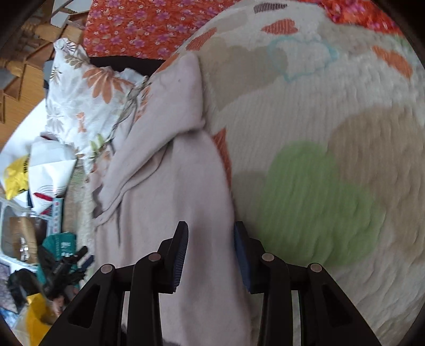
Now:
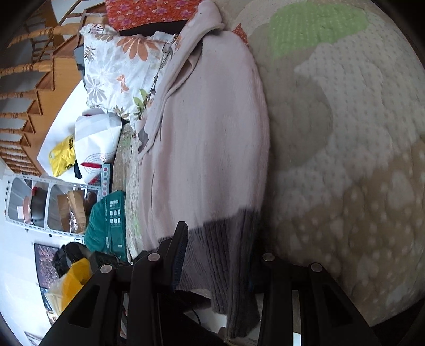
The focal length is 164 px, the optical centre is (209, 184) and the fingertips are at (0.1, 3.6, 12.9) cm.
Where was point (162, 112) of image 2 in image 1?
[120, 201]
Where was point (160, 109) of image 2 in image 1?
[118, 194]
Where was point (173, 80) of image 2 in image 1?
[133, 173]
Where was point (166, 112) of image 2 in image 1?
[124, 207]
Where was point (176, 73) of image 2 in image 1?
[137, 169]
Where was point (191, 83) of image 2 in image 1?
[154, 184]
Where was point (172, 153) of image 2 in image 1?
[132, 257]
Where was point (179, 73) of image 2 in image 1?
[141, 168]
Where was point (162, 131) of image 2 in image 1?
[121, 225]
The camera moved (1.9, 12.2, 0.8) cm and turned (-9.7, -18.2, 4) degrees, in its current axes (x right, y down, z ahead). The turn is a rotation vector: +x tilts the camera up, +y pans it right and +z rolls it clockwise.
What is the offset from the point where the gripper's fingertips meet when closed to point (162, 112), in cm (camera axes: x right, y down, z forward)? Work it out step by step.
In image 1: (120, 201)
Lens distortion: too large to triangulate
Depth ≈ 27.5 cm
Right of the camera ≈ -8.8 cm
Down from the camera ≈ -13.3 cm
Offset = (right, down, depth) − fingertips = (-8.8, -13.3, 27.5) − (0.1, 3.6, 12.9) = (-8.9, -16.9, 14.6) cm
If I closed now, would that point be between the fingertips? no
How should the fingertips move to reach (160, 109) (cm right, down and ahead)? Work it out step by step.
In image 1: (118, 194)
Lens distortion: too large to triangulate
Depth ≈ 27.9 cm
Right of the camera ≈ -9.3 cm
Down from the camera ≈ -14.2 cm
Offset = (right, down, depth) − fingertips = (-9.3, -14.2, 27.9) − (0.1, 3.6, 12.9) = (-9.4, -17.8, 15.0) cm
If I closed now, would that point be between the fingertips? no
